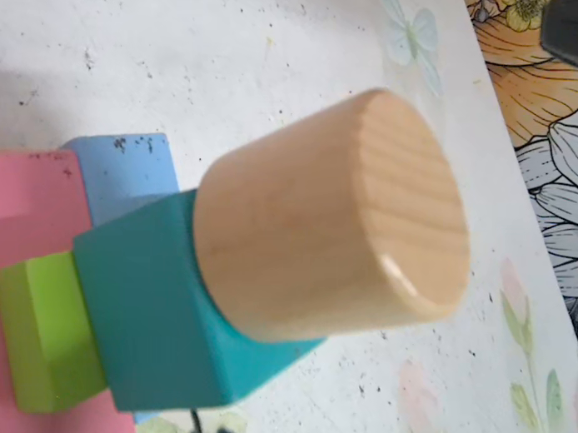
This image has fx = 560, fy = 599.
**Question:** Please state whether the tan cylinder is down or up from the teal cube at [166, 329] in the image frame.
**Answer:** Up.

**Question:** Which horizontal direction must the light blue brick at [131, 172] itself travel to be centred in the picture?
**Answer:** Right.

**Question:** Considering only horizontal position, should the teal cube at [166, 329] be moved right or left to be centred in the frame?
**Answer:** Right.

